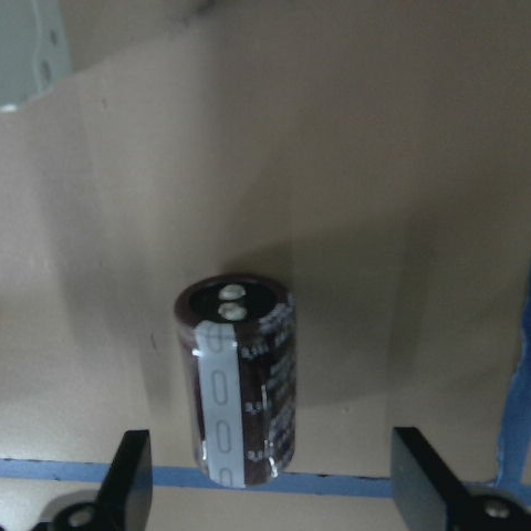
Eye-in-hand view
<question>Say how far the tool tip is from the capacitor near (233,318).</question>
<answer>6.0 cm</answer>
